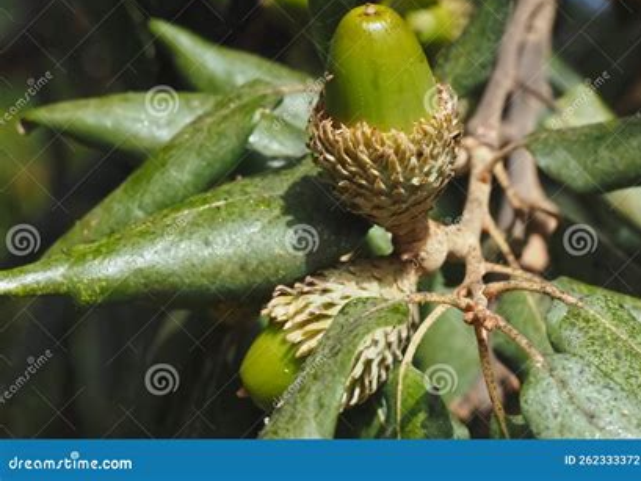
Prompt: How much is the width of the acorn cap near (391, 165)? Measure in inches.
Response: 0.7

Prompt: Do you know how wide the glossy green leaf near (176, 168) is? Measure in inches.
Response: 0.6

Prompt: what depth is the acorn cap near (391, 165) at
Measure in inches.
Response: 10.3

Prompt: depth of the glossy green leaf near (176, 168)
Measure in inches.
Response: 11.4

